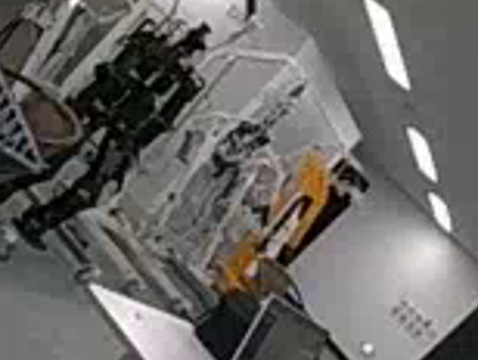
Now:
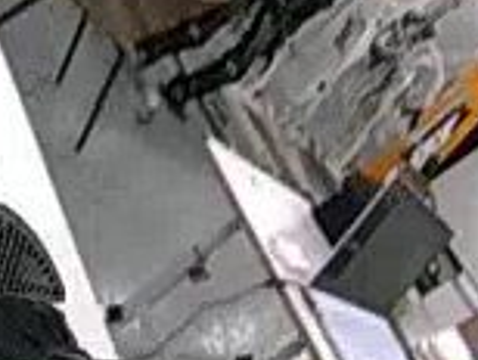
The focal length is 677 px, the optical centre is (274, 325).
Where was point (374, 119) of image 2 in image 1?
[225, 219]
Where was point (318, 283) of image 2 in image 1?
out of view
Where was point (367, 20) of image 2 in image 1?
[205, 131]
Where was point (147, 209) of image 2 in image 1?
[22, 345]
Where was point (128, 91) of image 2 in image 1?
out of view
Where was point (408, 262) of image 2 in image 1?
out of view
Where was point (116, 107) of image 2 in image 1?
out of view
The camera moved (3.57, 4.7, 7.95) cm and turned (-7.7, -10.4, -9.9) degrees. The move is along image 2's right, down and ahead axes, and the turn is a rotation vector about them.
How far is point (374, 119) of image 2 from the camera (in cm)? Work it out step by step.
In image 1: (225, 219)
Lens distortion: small
Corrected for the turn = (225, 219) rotated by (7.7, 10.4, 9.9) degrees = (376, 126)
Disparity in y = 126 − 119 = 7 px, too small to triangulate
Depth ≈ 527.9 cm
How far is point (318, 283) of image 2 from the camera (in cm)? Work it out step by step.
In image 1: out of view, so can't triangulate
Depth ≈ 110.5 cm
